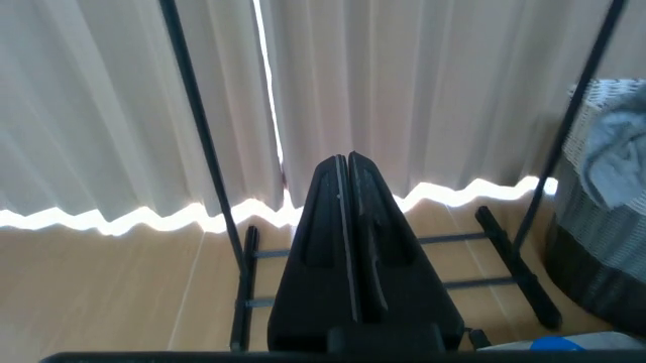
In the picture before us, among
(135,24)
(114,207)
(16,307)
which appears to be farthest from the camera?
(114,207)

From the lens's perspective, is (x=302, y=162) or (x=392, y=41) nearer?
(x=392, y=41)

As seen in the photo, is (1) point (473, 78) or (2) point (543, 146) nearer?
(1) point (473, 78)

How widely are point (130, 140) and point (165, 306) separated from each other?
0.48 metres

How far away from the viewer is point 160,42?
2.562 ft

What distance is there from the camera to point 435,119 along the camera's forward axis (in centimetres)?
99.5

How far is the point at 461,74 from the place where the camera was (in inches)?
35.68

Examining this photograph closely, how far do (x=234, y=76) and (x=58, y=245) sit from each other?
2.751 feet

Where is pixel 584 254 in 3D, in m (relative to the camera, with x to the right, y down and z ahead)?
(0.601, 0.170, 0.740)

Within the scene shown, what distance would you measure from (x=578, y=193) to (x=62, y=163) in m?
1.38

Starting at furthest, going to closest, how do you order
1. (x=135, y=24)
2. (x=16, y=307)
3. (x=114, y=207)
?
(x=114, y=207) → (x=16, y=307) → (x=135, y=24)

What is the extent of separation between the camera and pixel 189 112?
892mm

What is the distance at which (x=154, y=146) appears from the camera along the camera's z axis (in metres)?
0.99

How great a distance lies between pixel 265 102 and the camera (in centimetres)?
89.2

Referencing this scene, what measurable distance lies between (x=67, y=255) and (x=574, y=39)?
1613mm

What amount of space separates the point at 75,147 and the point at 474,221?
122.4cm

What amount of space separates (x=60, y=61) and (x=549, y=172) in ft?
3.96

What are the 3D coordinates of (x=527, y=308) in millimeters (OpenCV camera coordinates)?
(511, 316, 804)

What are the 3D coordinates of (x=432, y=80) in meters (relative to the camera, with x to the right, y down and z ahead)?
(0.314, -0.276, 0.916)

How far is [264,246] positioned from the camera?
103.9cm

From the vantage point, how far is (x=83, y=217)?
1.14 m

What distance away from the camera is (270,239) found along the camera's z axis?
106.1 cm

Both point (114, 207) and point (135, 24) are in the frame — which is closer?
point (135, 24)
